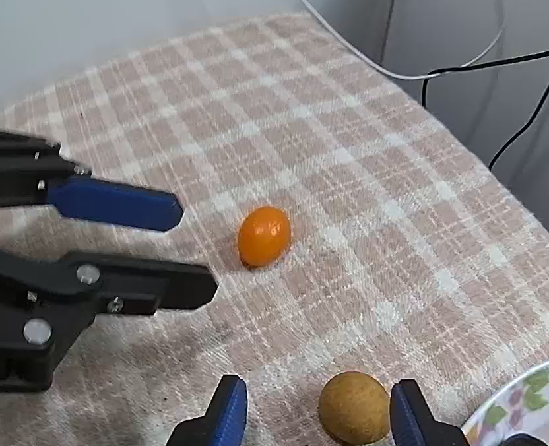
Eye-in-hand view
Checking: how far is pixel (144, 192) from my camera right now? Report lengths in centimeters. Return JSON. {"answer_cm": 16}
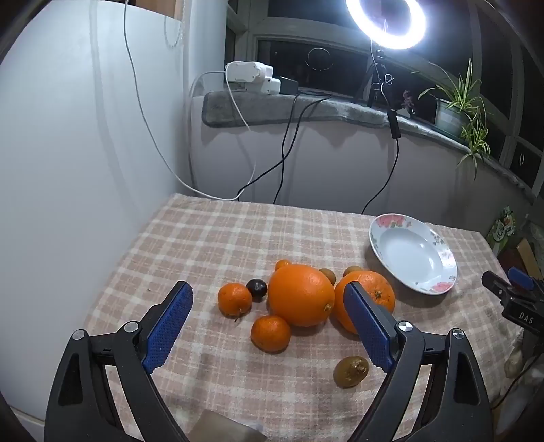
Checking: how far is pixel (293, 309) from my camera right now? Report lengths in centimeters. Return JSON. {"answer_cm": 18}
